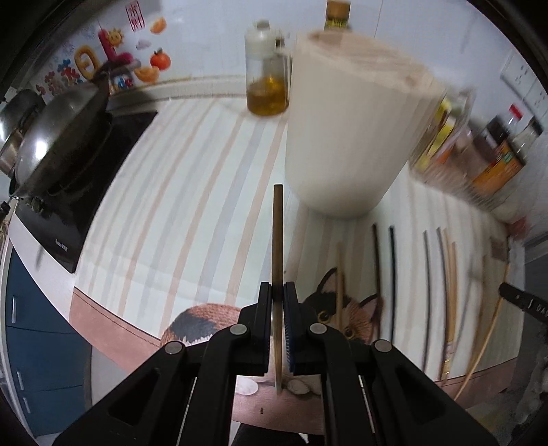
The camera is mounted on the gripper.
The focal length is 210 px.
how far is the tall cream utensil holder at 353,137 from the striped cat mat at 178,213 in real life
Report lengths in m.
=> 0.25 m
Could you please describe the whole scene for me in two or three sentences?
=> This is a kitchen counter covered with a pale striped mat that has cat pictures along its edge, and chopsticks in several colours are laid out on it. A tall cream container stands towards the back, with bottles and jars nearby and a black stove with a lidded pan on the left. Black gripper fingers reach in from the bottom of the view.
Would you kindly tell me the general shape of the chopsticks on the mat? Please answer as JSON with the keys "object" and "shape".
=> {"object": "chopsticks", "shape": "long, thin and straight"}
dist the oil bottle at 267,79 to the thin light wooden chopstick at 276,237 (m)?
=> 0.29 m
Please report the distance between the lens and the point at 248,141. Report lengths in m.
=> 0.32 m
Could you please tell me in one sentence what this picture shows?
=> A black gripper is over a kitchen counter where several chopsticks lie on a striped mat near a tall cream container, with a stove and some bottles around the edges.
